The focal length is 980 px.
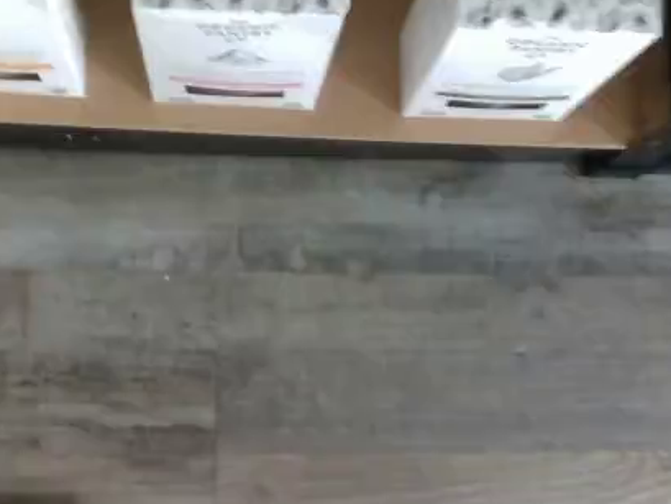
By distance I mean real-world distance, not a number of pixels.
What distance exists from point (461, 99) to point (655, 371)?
28.8 cm

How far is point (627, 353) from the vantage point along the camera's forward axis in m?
0.819

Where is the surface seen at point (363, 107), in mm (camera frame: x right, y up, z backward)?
(21, 108, -754)

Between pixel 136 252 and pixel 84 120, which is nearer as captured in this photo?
pixel 84 120

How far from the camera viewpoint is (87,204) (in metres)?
0.787

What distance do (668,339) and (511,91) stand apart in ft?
0.891

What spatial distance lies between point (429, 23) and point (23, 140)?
340mm

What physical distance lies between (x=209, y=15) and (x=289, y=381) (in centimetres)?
32.0

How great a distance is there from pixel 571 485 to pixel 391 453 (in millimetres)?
147

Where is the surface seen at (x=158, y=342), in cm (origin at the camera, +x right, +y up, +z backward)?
(-14.0, -7.1, -77.3)

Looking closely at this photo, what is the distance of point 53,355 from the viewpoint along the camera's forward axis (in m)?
0.763

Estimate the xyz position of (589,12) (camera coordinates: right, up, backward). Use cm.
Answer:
(14.5, 13.6, -58.5)

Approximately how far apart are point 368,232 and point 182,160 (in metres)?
0.162

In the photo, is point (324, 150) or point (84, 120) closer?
point (84, 120)

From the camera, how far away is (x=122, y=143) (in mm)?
793

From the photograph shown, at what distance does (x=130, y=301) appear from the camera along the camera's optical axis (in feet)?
2.548

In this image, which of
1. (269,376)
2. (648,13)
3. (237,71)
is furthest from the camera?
(269,376)

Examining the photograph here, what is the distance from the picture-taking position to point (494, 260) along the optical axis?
81.9 centimetres

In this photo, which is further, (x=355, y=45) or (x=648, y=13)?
(x=355, y=45)

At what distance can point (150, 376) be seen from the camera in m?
0.768

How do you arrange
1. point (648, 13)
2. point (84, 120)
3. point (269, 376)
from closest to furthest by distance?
point (648, 13)
point (84, 120)
point (269, 376)

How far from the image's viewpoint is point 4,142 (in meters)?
0.786

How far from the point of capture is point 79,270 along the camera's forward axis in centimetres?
77.7
